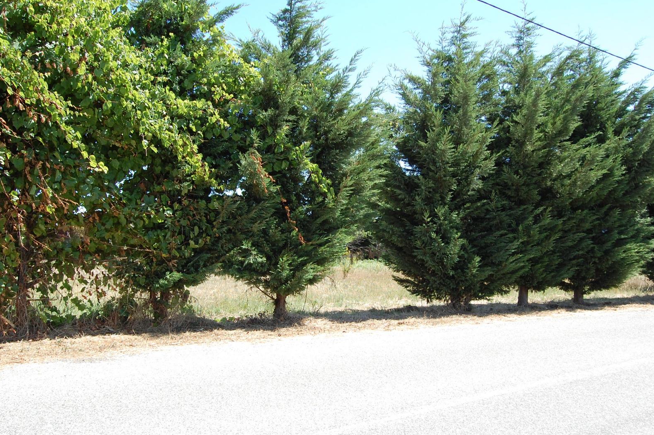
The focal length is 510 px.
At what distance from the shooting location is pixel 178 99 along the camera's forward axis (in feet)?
24.4

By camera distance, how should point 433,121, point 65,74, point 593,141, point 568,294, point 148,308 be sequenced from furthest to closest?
point 568,294
point 593,141
point 433,121
point 148,308
point 65,74

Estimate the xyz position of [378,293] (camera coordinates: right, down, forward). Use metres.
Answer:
(1.55, 2.31, 15.42)

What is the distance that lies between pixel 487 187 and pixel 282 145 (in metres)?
4.79

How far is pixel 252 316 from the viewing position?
915cm

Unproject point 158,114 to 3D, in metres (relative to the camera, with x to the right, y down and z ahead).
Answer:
(-2.36, -1.44, 7.24)

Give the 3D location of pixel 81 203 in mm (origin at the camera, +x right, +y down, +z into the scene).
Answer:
(-3360, -189, 7039)

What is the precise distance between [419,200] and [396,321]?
8.01 feet

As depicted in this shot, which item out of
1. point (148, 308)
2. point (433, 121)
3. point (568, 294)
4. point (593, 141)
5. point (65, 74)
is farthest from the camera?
point (568, 294)

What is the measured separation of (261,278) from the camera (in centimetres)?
835

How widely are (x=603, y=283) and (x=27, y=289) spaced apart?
13.1 metres

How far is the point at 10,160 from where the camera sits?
6.50 metres

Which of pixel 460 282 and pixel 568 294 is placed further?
pixel 568 294

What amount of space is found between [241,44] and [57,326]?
207 inches

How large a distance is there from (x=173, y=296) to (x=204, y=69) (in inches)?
140

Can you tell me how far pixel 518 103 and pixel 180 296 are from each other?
8.07 metres

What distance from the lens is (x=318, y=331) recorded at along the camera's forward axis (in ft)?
27.0

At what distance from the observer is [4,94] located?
6.35 metres

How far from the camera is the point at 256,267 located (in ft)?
26.6

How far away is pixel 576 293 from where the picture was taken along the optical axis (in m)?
13.6

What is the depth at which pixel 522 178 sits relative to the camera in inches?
426

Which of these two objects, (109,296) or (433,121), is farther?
(433,121)

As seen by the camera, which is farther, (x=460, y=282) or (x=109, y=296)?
(x=460, y=282)
